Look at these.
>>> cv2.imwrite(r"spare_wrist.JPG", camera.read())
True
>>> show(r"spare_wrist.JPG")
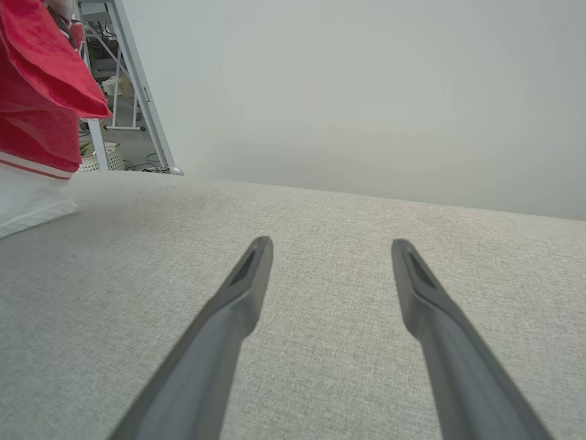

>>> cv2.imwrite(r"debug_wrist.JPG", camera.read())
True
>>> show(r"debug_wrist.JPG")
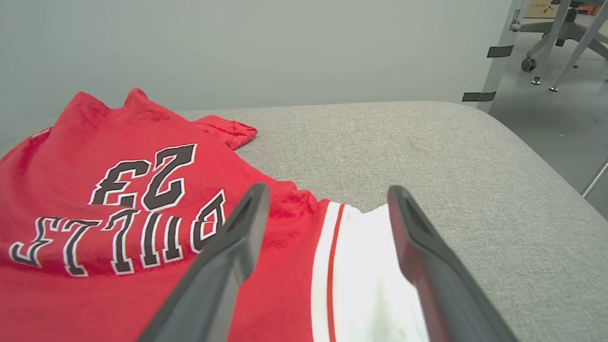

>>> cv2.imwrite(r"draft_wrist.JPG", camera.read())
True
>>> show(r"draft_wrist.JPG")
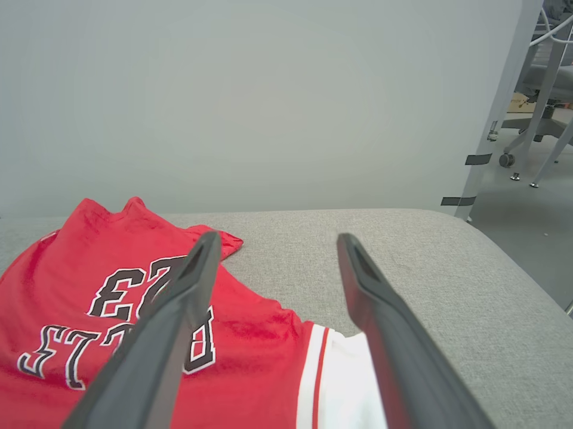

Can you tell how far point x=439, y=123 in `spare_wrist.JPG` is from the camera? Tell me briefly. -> About 483 millimetres from the camera.
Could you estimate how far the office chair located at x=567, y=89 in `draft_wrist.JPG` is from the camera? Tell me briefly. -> 1243 millimetres from the camera.
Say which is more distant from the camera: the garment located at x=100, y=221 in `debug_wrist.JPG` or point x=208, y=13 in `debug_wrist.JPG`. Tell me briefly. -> Point x=208, y=13 in `debug_wrist.JPG`.
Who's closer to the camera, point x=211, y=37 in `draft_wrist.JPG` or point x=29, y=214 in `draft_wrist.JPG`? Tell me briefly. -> That would be point x=211, y=37 in `draft_wrist.JPG`.
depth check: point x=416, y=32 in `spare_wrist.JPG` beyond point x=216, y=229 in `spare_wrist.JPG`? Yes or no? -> yes
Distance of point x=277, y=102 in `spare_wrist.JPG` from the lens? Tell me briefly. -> Depth: 613 millimetres.
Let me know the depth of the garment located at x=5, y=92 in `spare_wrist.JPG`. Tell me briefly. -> Estimated at 274 millimetres.
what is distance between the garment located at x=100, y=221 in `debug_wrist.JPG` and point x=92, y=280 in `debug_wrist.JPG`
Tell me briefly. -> Approximately 49 millimetres.
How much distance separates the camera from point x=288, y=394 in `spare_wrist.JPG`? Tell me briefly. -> 177 millimetres or so.
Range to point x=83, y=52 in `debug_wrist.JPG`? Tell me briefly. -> Looks like 586 millimetres.
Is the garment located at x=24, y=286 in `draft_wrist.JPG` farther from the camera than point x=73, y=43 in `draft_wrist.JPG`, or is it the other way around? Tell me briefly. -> Point x=73, y=43 in `draft_wrist.JPG` is further.
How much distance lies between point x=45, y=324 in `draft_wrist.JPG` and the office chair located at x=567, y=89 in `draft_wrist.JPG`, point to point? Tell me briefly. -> About 1835 millimetres apart.
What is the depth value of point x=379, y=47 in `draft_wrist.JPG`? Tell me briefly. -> 482 millimetres.
